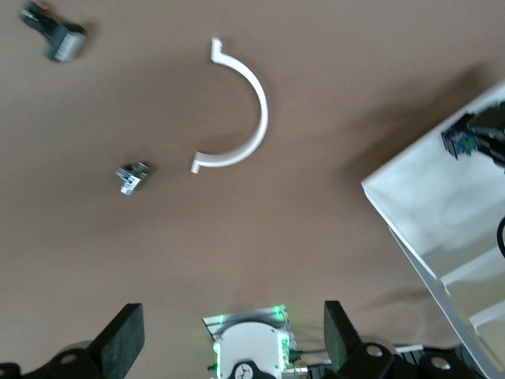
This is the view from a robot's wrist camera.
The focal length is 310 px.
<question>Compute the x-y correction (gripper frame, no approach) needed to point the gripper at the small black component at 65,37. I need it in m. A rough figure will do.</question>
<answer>Left 0.22 m; up 0.23 m.</answer>
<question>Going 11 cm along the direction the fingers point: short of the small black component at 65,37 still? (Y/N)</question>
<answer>Y.</answer>
